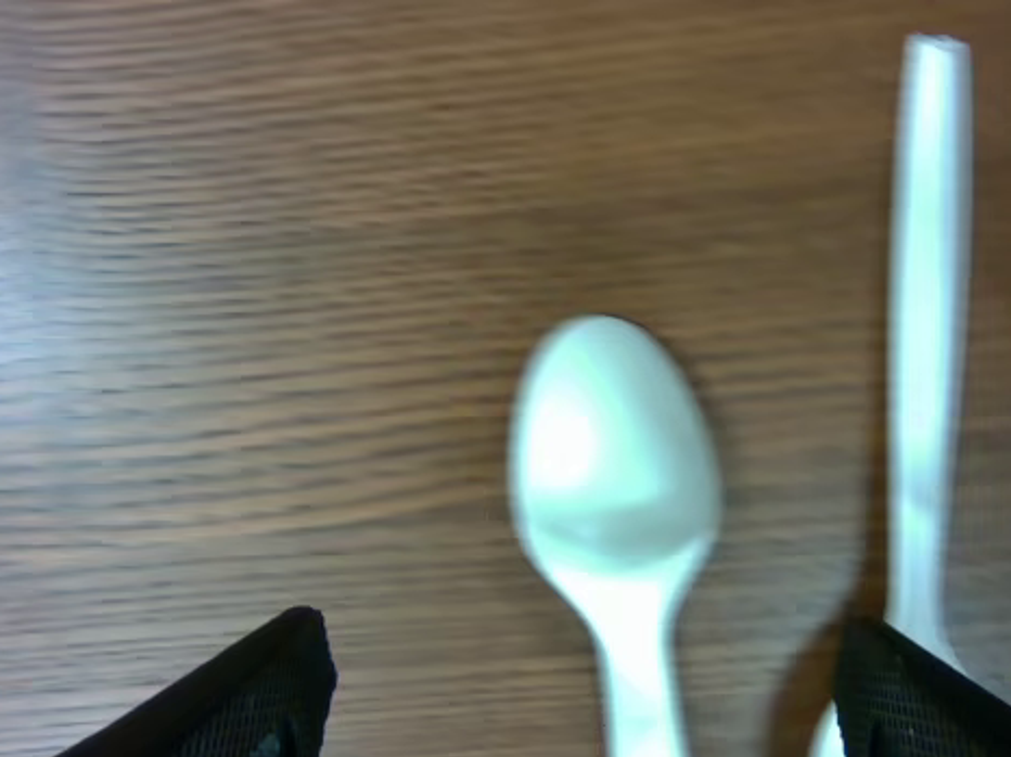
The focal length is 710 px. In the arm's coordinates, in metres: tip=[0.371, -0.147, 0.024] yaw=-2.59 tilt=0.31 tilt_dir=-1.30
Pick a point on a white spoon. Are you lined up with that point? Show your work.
White spoon: pixel (615, 467)
Spot straight below the gripper: (566, 558)
Offset right in the picture ~ 0.009 m
Offset up in the picture ~ 0.017 m
Picture right, in the arm's axes = (cos(yaw), sin(yaw)) = (cos(-2.59), sin(-2.59)) = (-0.852, -0.524)
Picture up, in the arm's axes = (-sin(yaw), cos(yaw)) = (0.524, -0.852)
Move = offset right * picture right + offset up * picture up = 0.009 * (-0.852, -0.524) + 0.017 * (0.524, -0.852) = (0.001, -0.019) m
Goal = tip + move = (0.371, -0.147) + (0.001, -0.019) = (0.372, -0.166) m
Distance to move = sqrt(0.001**2 + (-0.019)**2) = 0.019 m
Lined up (within 0.02 m)? 0.019 < 0.02, so yes
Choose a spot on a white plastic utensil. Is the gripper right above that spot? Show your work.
White plastic utensil: pixel (931, 126)
Spot straight below the gripper: (566, 558)
Offset right in the picture ~ 0.064 m
Offset up in the picture ~ 0.076 m
Picture right, in the arm's axes = (cos(yaw), sin(yaw)) = (cos(-2.59), sin(-2.59)) = (-0.852, -0.524)
Picture up, in the arm's axes = (-sin(yaw), cos(yaw)) = (0.524, -0.852)
Move = offset right * picture right + offset up * picture up = 0.064 * (-0.852, -0.524) + 0.076 * (0.524, -0.852) = (-0.015, -0.098) m
Goal = tip + move = (0.371, -0.147) + (-0.015, -0.098) = (0.356, -0.245) m
Distance to move = sqrt((-0.015)**2 + (-0.098)**2) = 0.099 m
Lined up (within 0.02 m)? 0.099 >= 0.02, so no
